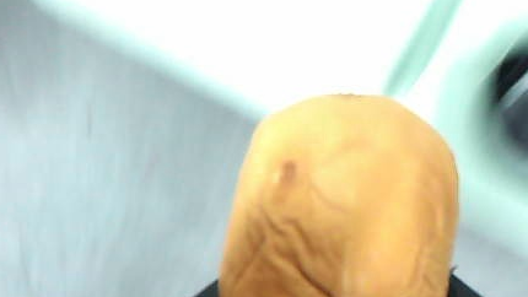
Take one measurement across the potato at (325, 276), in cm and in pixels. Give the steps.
True size ≈ 4.3 cm
Edges: (220, 275), (447, 278)
Size in pixels = √((447 − 220)² + (278 − 275)²) = 227 px
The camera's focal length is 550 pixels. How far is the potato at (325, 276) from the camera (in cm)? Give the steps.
Depth = focal length × true size / size in pixels = 550 × 4.3 / 227 = 10.4 cm
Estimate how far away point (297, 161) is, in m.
0.099
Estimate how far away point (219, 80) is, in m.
0.207
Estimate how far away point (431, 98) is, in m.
0.211
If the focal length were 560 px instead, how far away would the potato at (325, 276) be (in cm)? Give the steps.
Depth = focal length × true size / size in pixels = 560 × 4.3 / 227 = 10.6 cm
